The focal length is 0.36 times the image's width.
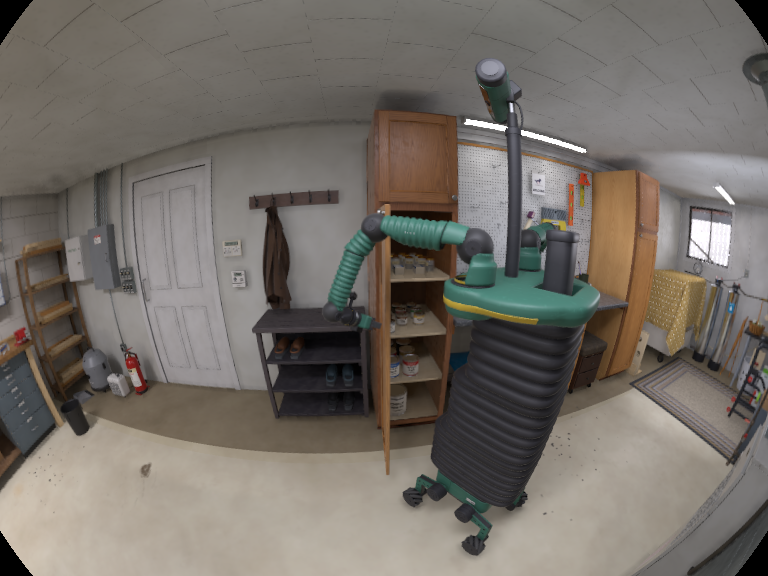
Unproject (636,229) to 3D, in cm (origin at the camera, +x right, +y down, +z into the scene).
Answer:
(225.6, -52.3, 166.8)

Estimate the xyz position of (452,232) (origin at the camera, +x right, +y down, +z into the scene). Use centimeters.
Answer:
(18.8, -15.2, 72.4)

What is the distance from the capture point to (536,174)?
2.00 metres

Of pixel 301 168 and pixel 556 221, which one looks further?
pixel 556 221

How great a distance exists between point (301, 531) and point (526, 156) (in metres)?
3.16

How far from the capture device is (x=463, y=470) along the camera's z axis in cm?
99.6

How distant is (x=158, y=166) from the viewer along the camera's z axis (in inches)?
64.56

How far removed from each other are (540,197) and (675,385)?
2707mm

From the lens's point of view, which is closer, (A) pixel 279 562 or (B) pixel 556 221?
(A) pixel 279 562

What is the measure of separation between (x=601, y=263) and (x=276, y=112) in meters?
3.14

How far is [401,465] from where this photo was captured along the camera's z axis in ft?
5.01

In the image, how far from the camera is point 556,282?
682 mm

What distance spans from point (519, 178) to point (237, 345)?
2367 mm

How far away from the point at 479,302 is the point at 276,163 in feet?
6.02

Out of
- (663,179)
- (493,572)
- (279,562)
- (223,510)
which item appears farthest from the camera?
(663,179)

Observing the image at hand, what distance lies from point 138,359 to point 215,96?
2521 millimetres

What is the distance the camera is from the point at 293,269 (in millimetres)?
2038

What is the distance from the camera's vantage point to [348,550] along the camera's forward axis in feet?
3.02

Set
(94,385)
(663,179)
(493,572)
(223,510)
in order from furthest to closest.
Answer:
(663,179), (94,385), (223,510), (493,572)

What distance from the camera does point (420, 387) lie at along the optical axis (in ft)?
7.25

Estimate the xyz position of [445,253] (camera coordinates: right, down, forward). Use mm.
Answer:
(387, -217, 1687)

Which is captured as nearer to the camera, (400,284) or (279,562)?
(279,562)

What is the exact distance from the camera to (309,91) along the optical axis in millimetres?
1231
